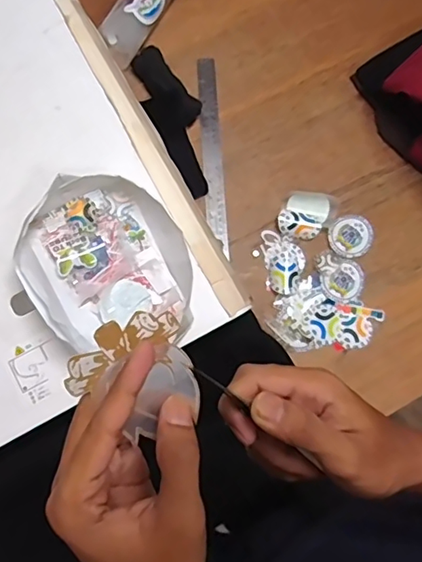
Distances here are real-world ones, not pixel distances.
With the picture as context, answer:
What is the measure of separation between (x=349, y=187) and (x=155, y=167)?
0.33m

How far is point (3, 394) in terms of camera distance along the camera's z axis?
523mm

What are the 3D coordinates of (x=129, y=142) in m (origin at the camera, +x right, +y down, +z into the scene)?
(-0.093, -0.155, 0.588)

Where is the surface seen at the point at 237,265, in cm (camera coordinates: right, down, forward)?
(3.5, -2.1, 74.9)

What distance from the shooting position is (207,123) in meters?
0.79

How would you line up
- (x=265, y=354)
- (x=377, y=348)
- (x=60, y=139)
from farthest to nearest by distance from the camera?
(x=377, y=348) → (x=265, y=354) → (x=60, y=139)

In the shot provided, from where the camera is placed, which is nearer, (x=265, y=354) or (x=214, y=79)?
(x=265, y=354)

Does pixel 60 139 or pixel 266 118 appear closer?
pixel 60 139

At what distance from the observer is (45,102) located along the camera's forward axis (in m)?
0.59

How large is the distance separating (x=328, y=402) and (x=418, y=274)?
513mm

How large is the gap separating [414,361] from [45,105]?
57.8 centimetres

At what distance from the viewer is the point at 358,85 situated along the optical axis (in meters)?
0.83

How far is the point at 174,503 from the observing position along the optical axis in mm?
254

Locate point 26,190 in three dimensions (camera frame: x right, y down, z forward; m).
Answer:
(-0.203, -0.100, 0.566)

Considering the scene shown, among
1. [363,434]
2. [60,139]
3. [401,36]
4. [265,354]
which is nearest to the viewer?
[363,434]

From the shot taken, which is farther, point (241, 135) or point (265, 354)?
point (241, 135)

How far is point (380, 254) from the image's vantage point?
77.0 cm

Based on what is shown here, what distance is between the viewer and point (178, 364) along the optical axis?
0.913 ft

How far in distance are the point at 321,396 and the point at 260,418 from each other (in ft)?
0.15

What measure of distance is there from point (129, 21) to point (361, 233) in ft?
1.49

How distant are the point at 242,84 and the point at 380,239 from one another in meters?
0.31

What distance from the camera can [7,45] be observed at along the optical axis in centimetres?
59.5

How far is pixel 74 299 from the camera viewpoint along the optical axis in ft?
1.76
